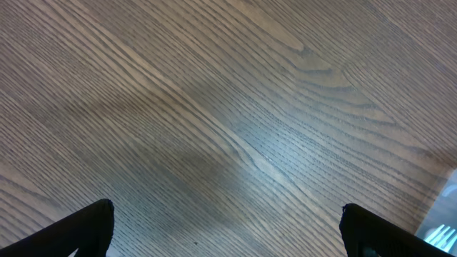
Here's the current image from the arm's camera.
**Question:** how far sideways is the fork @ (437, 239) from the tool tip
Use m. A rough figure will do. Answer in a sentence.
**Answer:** I need to move sideways to line up with the fork @ (437, 239), and the move is 0.23 meters to the right.

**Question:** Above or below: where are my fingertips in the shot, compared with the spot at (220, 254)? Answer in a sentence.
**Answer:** The fingertips appear above the spot at (220, 254) in the shot.

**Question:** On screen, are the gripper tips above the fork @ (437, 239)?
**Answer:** Yes.

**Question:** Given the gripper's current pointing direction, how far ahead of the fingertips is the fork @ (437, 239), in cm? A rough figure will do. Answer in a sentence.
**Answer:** Only counting the approach direction, the fork @ (437, 239) is forward of the fingertip plane by 10 centimeters.

